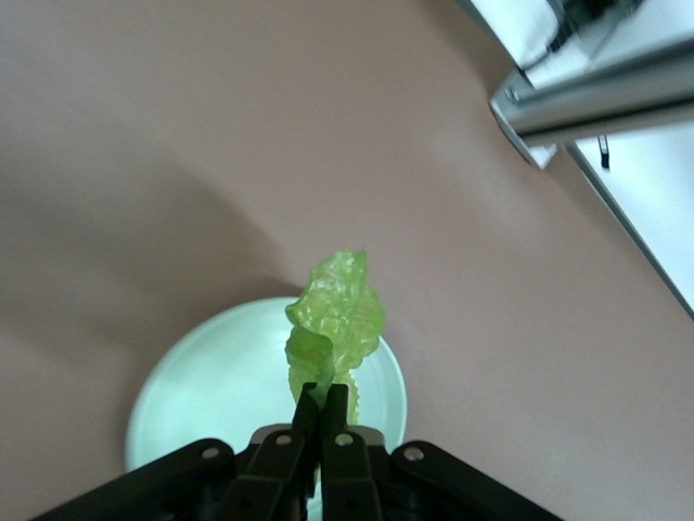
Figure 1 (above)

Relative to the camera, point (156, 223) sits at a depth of 277 mm.
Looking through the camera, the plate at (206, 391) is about 289 mm away.
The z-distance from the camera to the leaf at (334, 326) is 169 mm.
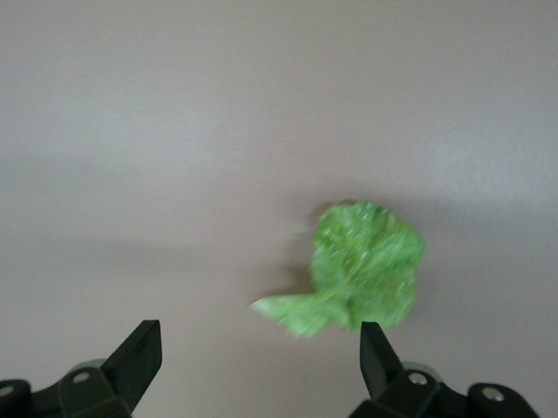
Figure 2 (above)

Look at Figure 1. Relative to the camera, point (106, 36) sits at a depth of 254 mm.
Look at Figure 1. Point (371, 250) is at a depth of 337 mm.
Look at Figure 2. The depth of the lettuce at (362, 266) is 318 mm.
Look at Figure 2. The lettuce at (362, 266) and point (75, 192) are 282 mm apart.
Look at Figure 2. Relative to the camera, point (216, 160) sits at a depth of 319 mm.
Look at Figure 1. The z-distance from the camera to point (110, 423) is 281 mm.
